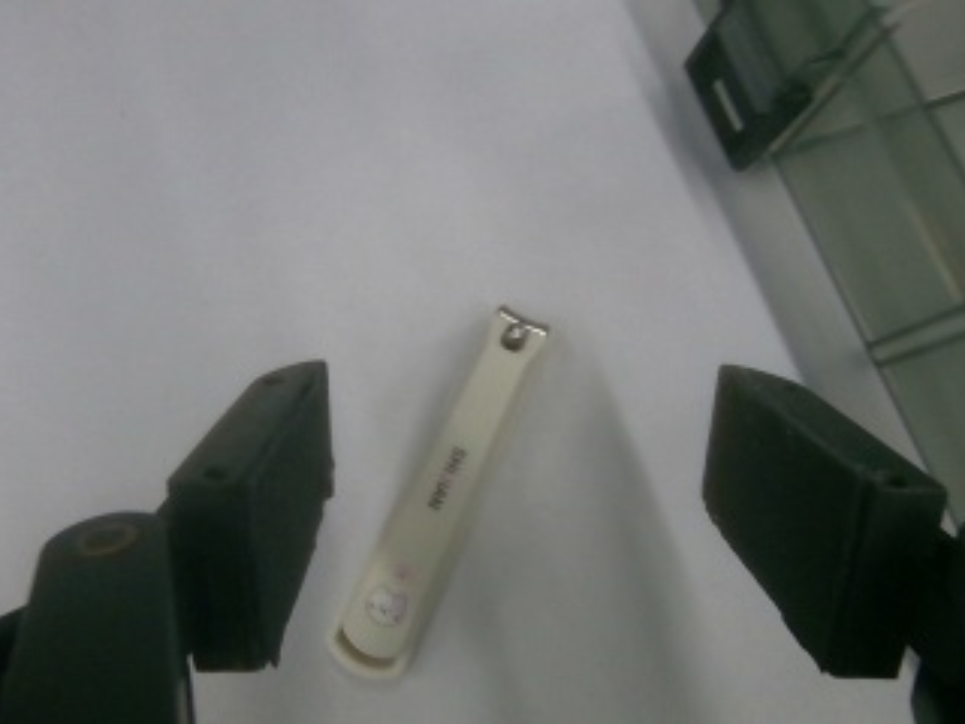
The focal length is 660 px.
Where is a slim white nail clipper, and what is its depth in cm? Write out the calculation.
Location: (405, 574)
Edges: (358, 674), (523, 319)
Apparent size = sqrt((523 - 358)**2 + (674 - 319)**2) = 391 px
Real size ~ 7.1 cm
Depth = focal length * real size / apparent size = 660 * 7.1 / 391 = 12.0 cm
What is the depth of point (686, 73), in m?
0.148
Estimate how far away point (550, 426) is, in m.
0.130
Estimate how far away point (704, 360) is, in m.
0.133
